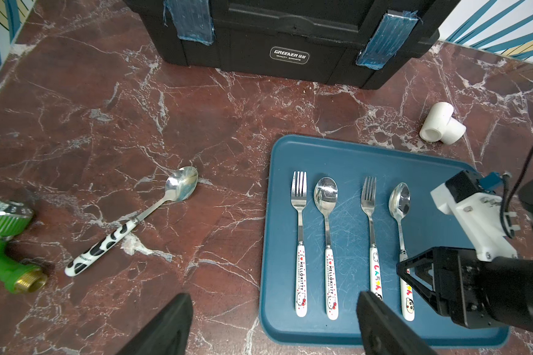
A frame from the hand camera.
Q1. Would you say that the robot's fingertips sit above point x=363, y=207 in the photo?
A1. no

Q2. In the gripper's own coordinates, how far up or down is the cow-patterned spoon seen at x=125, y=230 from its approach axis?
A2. 3.0 inches down

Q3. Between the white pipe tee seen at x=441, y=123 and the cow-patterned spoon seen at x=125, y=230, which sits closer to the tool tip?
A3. cow-patterned spoon

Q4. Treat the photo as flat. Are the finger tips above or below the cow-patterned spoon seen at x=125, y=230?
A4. below

